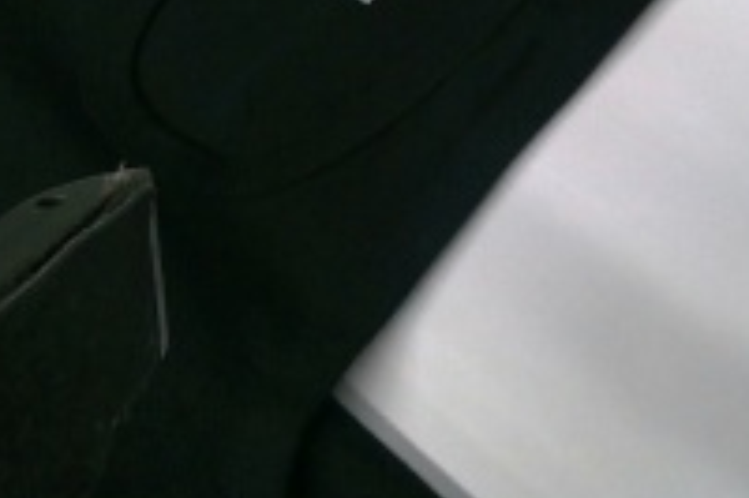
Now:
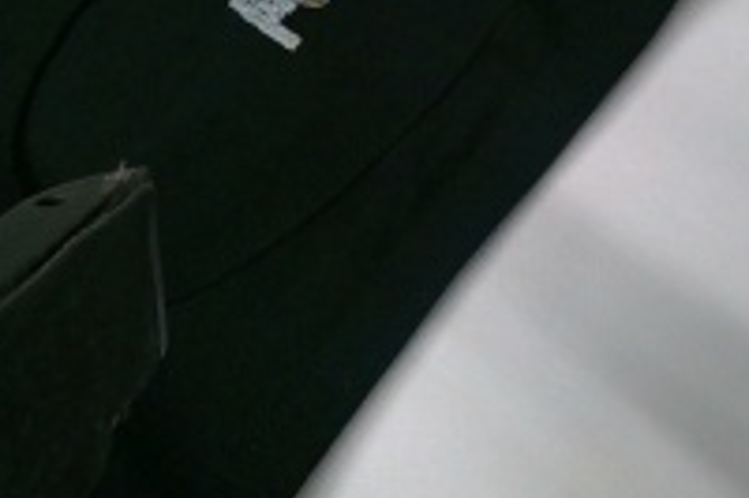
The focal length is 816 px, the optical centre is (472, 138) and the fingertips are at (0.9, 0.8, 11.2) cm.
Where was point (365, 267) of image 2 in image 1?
[433, 161]
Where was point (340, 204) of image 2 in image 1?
[411, 115]
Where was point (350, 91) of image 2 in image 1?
[417, 32]
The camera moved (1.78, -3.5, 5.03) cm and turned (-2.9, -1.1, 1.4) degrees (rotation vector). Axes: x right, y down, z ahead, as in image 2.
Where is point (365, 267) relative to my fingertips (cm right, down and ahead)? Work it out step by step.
Match in image 1: (433, 161)
Lens distortion: small
Without the rotation = (433, 161) rotated by (2.9, 1.1, -1.4) degrees = (449, 120)
Parallax in y = 120 - 267 = -147 px
Pixels from centre = 120 - 138 = -18 px
Depth = (focal length * move down - pixels from centre * move ahead) / parallax = (816 * (-3.5) - (-18) * 5.03) / (-147) = (-2856 - (-90.54)) / (-147) = -2765.46 / (-147) = 18.8 cm
Right of the camera = (x - centre x) * depth / focal length = (365 - 472) * 18.8 / 816 = -2.5 cm
Down from the camera = (y - centre y) * depth / focal length = (267 - 138) * 18.8 / 816 = 3.0 cm
Offset = (right, down, depth) - fingertips = (-2.5, 3.0, 18.8) - (0.9, 0.8, 11.2) = (-3.4, 2.2, 7.6) cm
Between the fingers? no
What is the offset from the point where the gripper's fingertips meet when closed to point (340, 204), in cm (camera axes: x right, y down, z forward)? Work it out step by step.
Match in image 1: (411, 115)
Lens distortion: small
Without the rotation = (411, 115) rotated by (2.9, 1.1, -1.4) degrees = (426, 75)
Parallax in y = 75 - 204 = -129 px
Pixels from centre = 75 - 138 = -63 px
Depth = (focal length * move down - pixels from centre * move ahead) / parallax = (816 * (-3.5) - (-63) * 5.03) / (-129) = (-2856 - (-316.89)) / (-129) = -2539.11 / (-129) = 19.7 cm
Right of the camera = (x - centre x) * depth / focal length = (340 - 472) * 19.7 / 816 = -3.2 cm
Down from the camera = (y - centre y) * depth / focal length = (204 - 138) * 19.7 / 816 = 1.6 cm
Offset = (right, down, depth) - fingertips = (-3.2, 1.6, 19.7) - (0.9, 0.8, 11.2) = (-4.1, 0.8, 8.5) cm
Between the fingers? no
